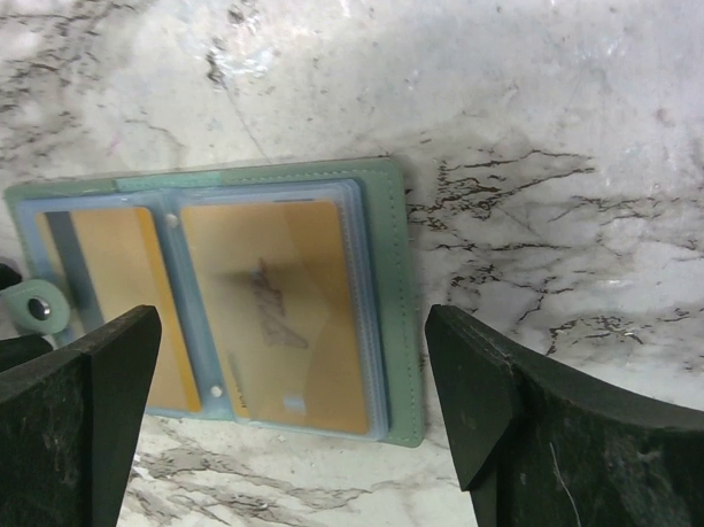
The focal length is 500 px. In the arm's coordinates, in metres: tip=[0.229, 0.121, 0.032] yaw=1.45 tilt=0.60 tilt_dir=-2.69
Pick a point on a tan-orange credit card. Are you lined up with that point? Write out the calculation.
Tan-orange credit card: pixel (268, 245)
Spot straight below the gripper: (318, 286)
Error right in the image ≈ -0.017 m
Error up in the image ≈ 0.013 m
Image right, in the arm's axes = (cos(yaw), sin(yaw)) = (cos(1.45), sin(1.45)) = (0.121, 0.993)
Image up, in the arm's axes = (-sin(yaw), cos(yaw)) = (-0.993, 0.121)
Move = error right × image right + error up × image up = -0.017 × (0.121, 0.993) + 0.013 × (-0.993, 0.121) = (-0.015, -0.015) m
Target = tip + move = (0.229, 0.121) + (-0.015, -0.015) = (0.214, 0.106) m
Distance to move = √((-0.015)² + (-0.015)²) = 0.021 m
Lined up (within 0.02 m)? 0.021 ≥ 0.02, so no
